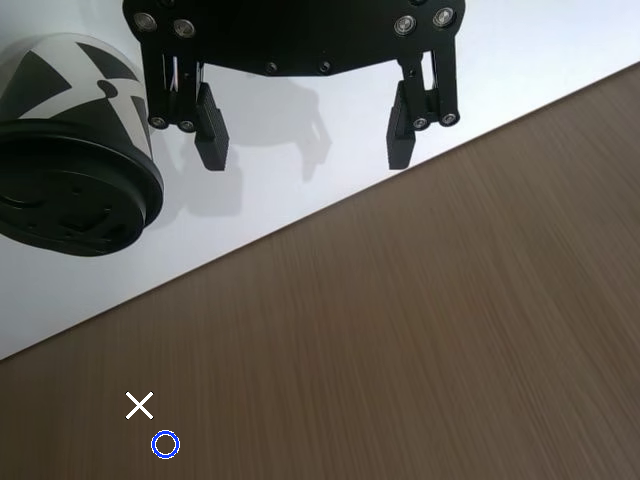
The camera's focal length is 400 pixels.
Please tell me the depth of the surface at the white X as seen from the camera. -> 44.5 centimeters
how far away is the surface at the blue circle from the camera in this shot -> 40.9 centimeters
